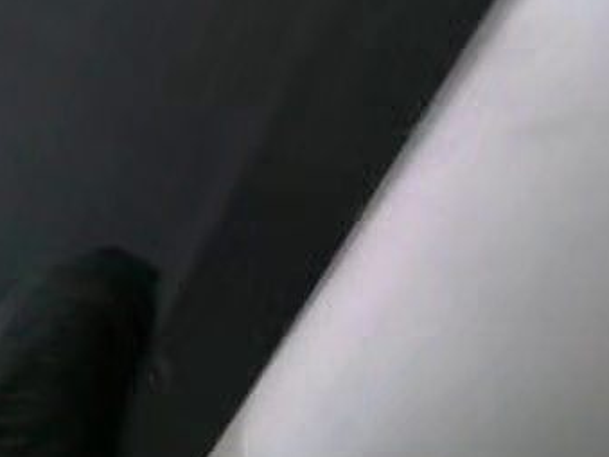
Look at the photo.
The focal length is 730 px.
The estimated depth of point [300, 421] from the camera is 2.5 inches.
The distance from the camera to point [604, 382] comes out to 2.6 inches.
By my estimate, point [286, 371] is 2.6 inches from the camera.
The Euclidean distance from point [300, 421] to point [599, 423] measures 1.0 inches.
The straight-line distance between point [286, 371] and point [604, 382] is 1.1 inches.
